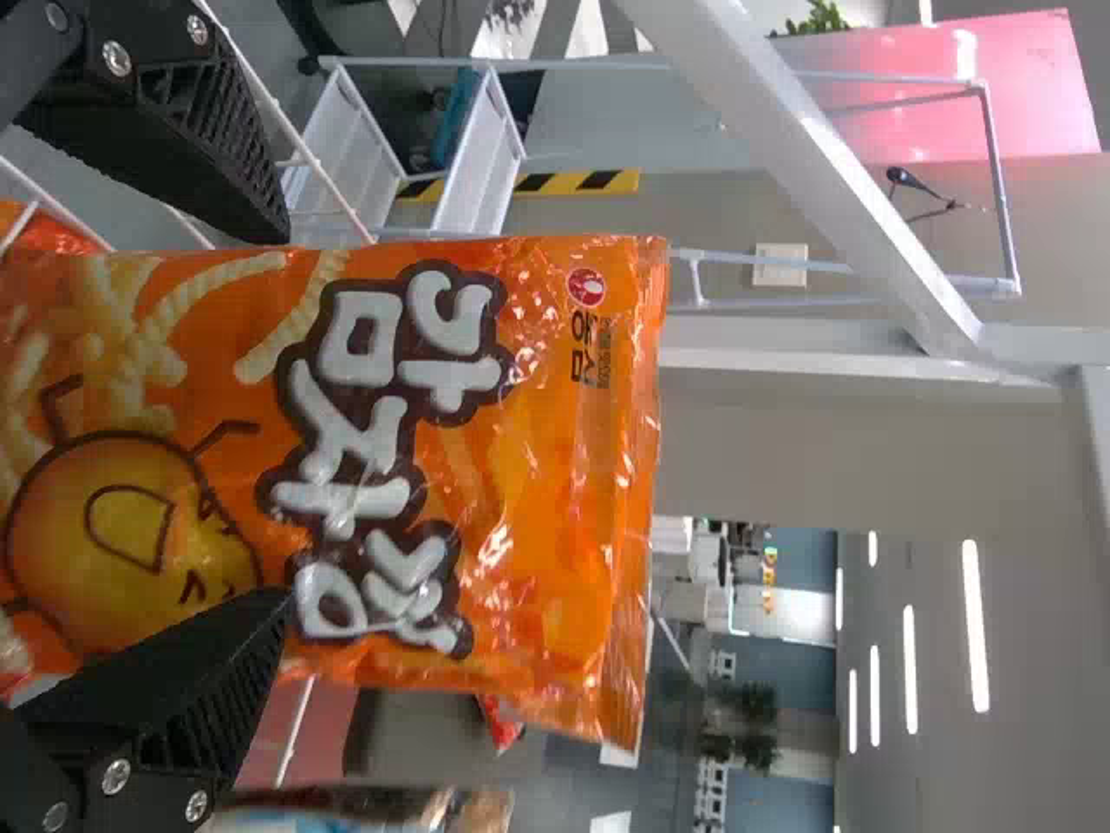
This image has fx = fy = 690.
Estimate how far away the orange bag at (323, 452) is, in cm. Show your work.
Real size ≈ 13.1 cm
Edges: (313, 672), (334, 253)
Size in the image = √((334 - 313)² + (672 - 253)²) = 420 px
Distance = focal length · real size / size in the image = 690 · 13.1 / 420 = 21.5 cm
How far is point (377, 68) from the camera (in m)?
2.015
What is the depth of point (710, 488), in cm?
188.3
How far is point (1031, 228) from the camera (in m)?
1.428
